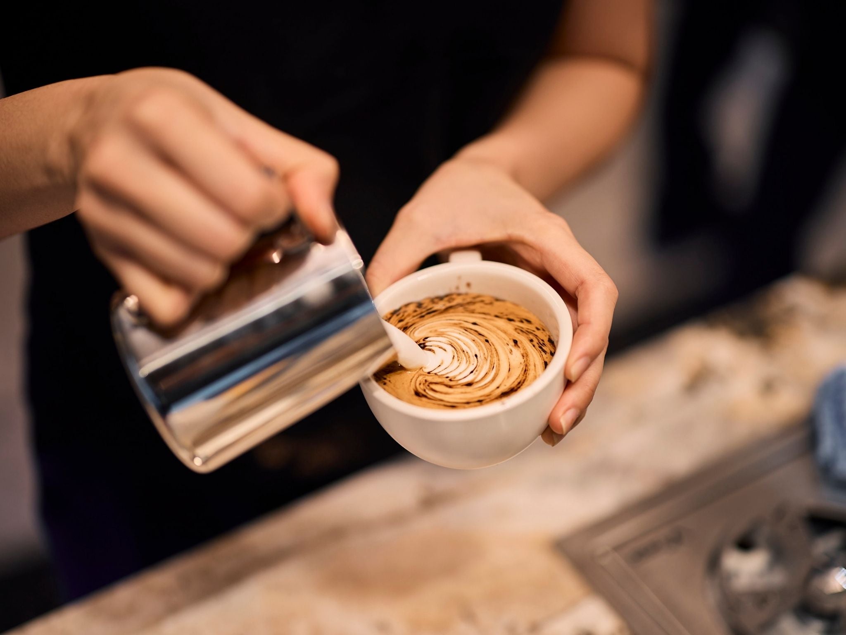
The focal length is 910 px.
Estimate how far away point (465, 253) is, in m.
0.498
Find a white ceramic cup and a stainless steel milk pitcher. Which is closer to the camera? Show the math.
White ceramic cup: at (493, 417), depth: about 41.0 cm
Stainless steel milk pitcher: at (256, 348), depth: about 35.6 cm
Comparison: 35.6 < 41.0
Answer: stainless steel milk pitcher
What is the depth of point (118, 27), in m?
0.510
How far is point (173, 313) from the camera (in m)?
0.344
